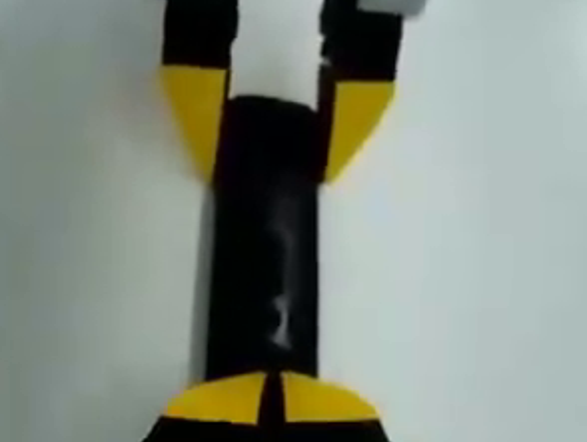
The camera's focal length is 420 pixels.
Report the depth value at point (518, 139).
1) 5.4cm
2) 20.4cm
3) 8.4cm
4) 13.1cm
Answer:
2
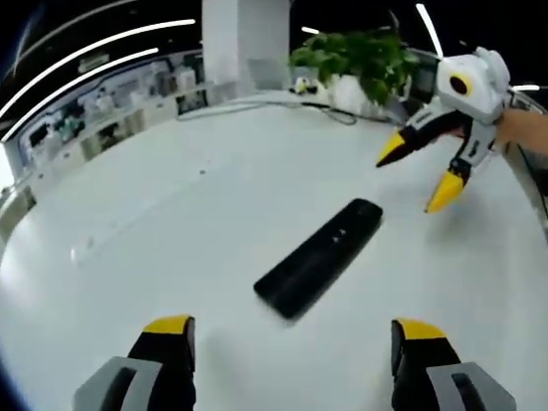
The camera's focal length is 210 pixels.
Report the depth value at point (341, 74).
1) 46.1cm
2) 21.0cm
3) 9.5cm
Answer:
1
